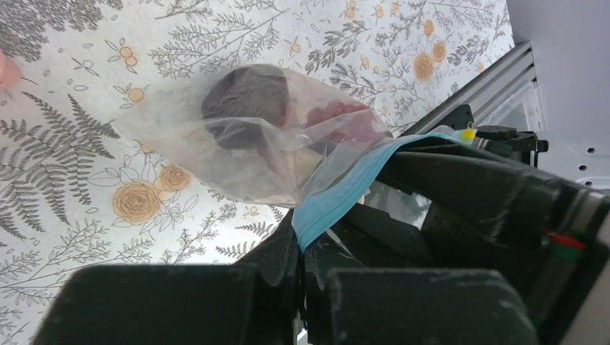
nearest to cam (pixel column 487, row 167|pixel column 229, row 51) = pixel column 487, row 167
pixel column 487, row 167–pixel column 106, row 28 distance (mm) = 306
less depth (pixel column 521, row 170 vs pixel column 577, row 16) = pixel column 521, row 170
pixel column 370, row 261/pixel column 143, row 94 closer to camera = pixel column 370, row 261
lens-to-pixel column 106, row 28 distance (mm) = 260
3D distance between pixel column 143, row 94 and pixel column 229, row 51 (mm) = 94
